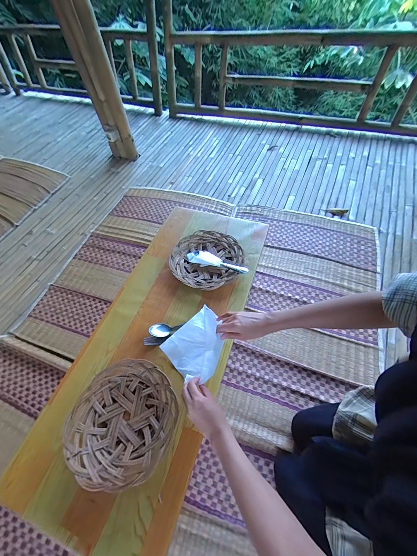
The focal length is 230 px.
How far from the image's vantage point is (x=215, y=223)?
0.857 meters

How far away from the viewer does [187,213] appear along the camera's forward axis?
2.970 ft

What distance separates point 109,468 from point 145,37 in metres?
2.723

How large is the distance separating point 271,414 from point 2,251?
62.75 inches

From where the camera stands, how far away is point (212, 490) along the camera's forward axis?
26.80 inches

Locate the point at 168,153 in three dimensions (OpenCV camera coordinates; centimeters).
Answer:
(-30.0, -94.0, 171.7)

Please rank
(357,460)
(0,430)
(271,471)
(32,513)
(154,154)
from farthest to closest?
(154,154)
(0,430)
(271,471)
(32,513)
(357,460)

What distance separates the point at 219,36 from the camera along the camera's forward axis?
154.5cm

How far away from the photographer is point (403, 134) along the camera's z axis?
4.817 feet

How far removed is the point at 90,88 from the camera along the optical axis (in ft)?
4.617

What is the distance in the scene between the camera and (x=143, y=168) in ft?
5.379

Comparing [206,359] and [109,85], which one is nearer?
[206,359]

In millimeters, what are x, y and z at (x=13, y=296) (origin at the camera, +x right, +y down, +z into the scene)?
(-962, 89, 1123)

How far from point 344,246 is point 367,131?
102.8 centimetres

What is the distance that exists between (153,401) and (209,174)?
138.0 cm

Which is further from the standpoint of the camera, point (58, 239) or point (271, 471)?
point (58, 239)

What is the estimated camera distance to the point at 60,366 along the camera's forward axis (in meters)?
0.897

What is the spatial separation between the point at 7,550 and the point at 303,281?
1311 millimetres

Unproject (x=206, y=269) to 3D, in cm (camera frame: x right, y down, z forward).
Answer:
(-0.5, -2.9, 74.0)

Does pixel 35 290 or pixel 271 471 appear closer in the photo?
pixel 271 471

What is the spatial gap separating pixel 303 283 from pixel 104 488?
944 mm

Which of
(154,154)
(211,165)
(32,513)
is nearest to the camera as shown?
(32,513)

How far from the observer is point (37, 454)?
50.2cm
